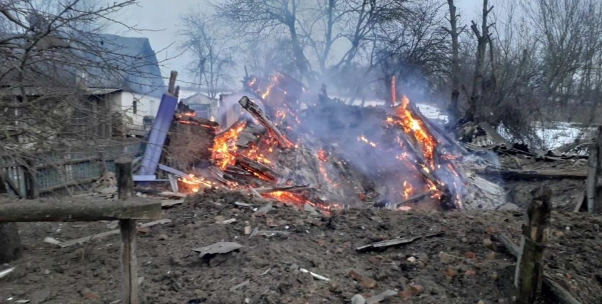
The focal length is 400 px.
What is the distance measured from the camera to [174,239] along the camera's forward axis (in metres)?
5.06

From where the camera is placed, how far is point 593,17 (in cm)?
2303

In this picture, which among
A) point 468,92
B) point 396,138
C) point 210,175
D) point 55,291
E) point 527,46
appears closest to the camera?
point 55,291

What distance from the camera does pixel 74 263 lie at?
4410 mm

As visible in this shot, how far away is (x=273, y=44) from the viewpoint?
73.5 ft

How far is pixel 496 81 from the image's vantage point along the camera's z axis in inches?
749

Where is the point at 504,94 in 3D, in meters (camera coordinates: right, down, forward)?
(9.24, -2.61, 18.31)

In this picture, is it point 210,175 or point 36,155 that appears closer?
point 36,155

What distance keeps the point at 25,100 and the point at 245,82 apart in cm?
1113

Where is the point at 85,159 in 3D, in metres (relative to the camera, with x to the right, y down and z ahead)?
(-4.80, 0.17, 8.99)

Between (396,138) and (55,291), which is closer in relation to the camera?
(55,291)

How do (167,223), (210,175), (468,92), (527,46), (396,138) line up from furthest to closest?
(527,46)
(468,92)
(396,138)
(210,175)
(167,223)

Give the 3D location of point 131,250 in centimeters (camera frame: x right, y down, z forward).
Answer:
(-136, 79, 323)

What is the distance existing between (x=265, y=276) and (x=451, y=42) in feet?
61.5

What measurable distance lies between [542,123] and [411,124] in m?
10.0

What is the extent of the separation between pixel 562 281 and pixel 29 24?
238 inches

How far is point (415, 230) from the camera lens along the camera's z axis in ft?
17.1

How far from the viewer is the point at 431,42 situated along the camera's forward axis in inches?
765

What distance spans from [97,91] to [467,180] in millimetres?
8490

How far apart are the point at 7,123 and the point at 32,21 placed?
3.72ft

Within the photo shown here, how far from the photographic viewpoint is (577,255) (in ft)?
14.0

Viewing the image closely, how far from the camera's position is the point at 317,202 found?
8750 mm

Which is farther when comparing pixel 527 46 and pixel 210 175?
pixel 527 46
